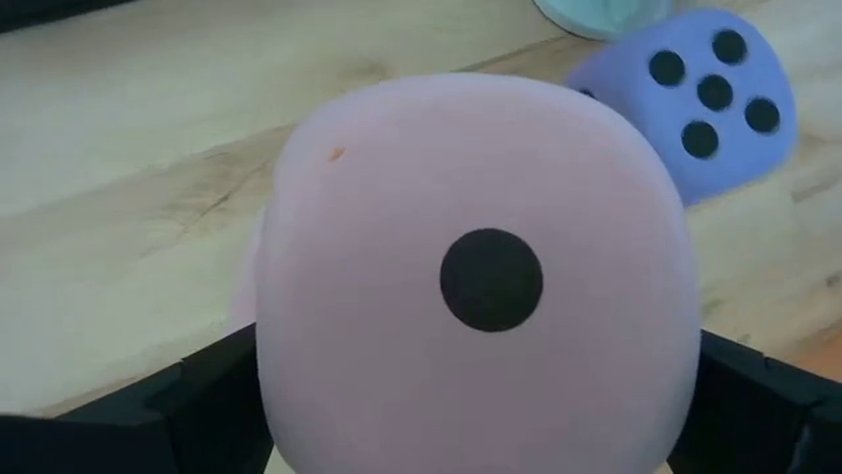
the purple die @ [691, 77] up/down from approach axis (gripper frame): up: 6.0 centimeters
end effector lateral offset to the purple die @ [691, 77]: right: 10.1 centimeters
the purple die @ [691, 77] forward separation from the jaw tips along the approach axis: 9.2 centimeters
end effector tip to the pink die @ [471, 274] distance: 4.6 centimeters
